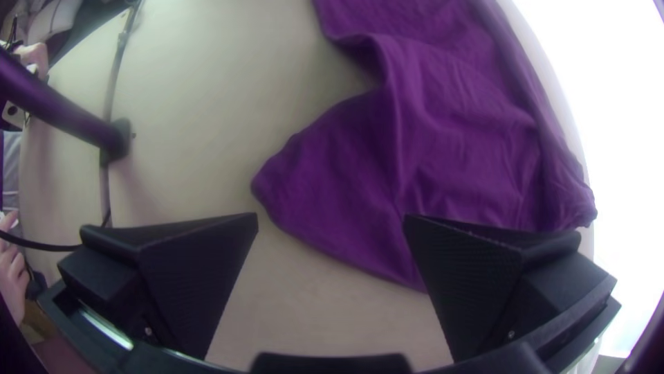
> Need depth of the spot at (380, 323) from the camera. Answer in centimeters.
17.8 cm
> What's the distance between the spot at (362, 157) and the shirt at (339, 188), in centimeters?
3.2 cm
> Which of these is closer to the viewer: the spot at (525, 62) or the spot at (362, 157)?
the spot at (362, 157)
> how far away is the shirt at (339, 188) from the camera in this shot
Answer in centimeters.
19.3 cm
> Which is closer: the spot at (434, 13), the spot at (148, 121)?
the spot at (148, 121)
> Depth estimate for the spot at (458, 337), please. Answer in centimeters.
5.7 cm
> Can you tell how far the spot at (308, 264) is from the camera, in centimeters?
18.4 cm
